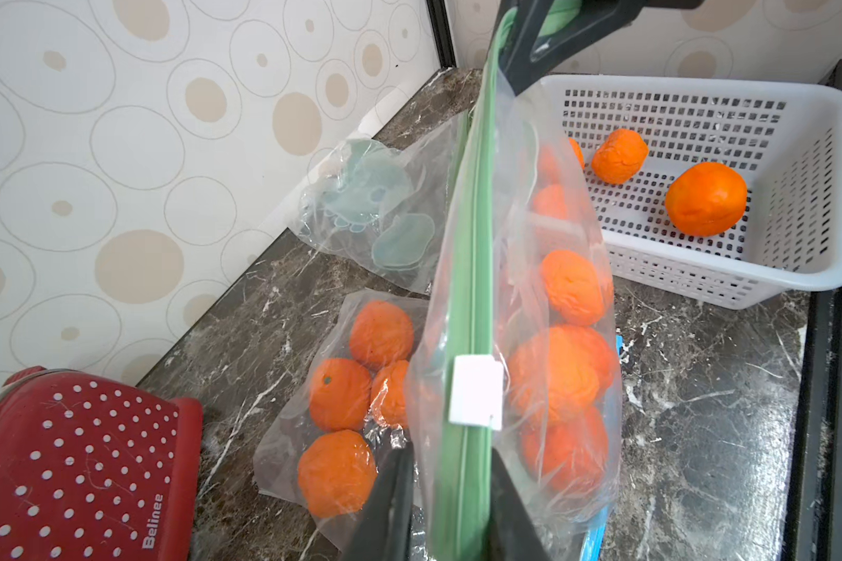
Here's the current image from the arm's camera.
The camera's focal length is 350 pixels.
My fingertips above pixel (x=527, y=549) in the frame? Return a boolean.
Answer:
True.
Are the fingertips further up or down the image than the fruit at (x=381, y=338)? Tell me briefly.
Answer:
The fingertips are further down in the image.
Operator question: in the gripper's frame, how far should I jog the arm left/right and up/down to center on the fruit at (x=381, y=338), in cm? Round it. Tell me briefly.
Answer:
Go 6 cm left and 15 cm down.
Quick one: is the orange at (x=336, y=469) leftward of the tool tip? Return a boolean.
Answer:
True
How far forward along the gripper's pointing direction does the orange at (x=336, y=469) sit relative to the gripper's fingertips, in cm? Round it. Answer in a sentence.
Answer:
Depth-wise, along the approach, the orange at (x=336, y=469) lies in front of the fingers by 14 cm.
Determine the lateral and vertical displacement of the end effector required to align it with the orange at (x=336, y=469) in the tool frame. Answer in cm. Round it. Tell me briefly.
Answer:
The gripper should go 10 cm left and 21 cm down.
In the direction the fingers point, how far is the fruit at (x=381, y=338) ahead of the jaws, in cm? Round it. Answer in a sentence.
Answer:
Moving straight along its axis, the tool tip reaches the level of the fruit at (x=381, y=338) after 24 cm.
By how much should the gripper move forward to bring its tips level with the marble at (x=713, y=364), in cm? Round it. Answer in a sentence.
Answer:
For the fingertips to be even with the marble at (x=713, y=364), the arm must advance 20 cm.
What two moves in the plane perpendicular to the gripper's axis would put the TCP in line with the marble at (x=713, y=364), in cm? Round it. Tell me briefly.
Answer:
You'd move 27 cm right and 15 cm down.
